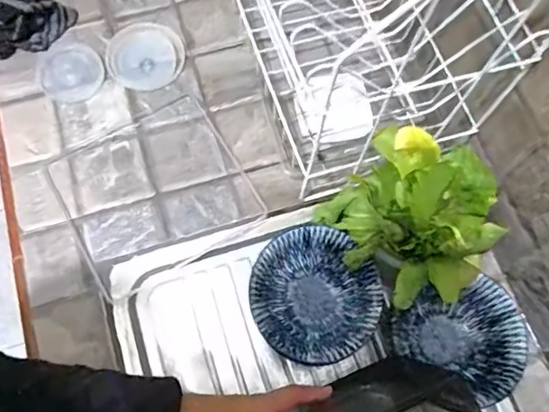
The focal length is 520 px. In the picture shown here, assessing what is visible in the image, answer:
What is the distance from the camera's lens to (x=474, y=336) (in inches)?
23.99

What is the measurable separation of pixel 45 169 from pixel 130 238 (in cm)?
15.2

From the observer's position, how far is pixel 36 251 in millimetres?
644

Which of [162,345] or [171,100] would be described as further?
[171,100]

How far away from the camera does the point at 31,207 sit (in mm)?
666

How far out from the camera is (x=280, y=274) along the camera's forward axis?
0.624m

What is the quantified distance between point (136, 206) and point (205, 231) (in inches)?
3.82

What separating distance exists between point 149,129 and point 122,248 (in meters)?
0.170

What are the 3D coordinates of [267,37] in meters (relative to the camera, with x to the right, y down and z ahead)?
(-0.010, -0.246, 0.759)

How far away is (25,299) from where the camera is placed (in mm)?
646

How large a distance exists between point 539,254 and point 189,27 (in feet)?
1.844

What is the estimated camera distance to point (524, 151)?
1.885ft

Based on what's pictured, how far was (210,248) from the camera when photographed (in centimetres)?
66.6

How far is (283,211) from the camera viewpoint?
68.5 cm

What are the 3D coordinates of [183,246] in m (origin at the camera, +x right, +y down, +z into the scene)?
(-0.117, 0.052, 0.665)

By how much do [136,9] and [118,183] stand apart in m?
0.290

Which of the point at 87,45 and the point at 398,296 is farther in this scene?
the point at 87,45

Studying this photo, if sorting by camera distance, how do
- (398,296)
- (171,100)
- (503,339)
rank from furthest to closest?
(171,100)
(503,339)
(398,296)

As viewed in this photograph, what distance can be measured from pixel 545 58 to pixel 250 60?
388 millimetres

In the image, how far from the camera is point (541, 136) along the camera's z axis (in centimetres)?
53.9

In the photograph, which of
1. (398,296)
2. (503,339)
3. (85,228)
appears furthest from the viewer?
(85,228)

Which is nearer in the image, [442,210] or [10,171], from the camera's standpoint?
[442,210]

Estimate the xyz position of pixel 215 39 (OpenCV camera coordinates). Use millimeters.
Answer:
(-88, -247, 771)
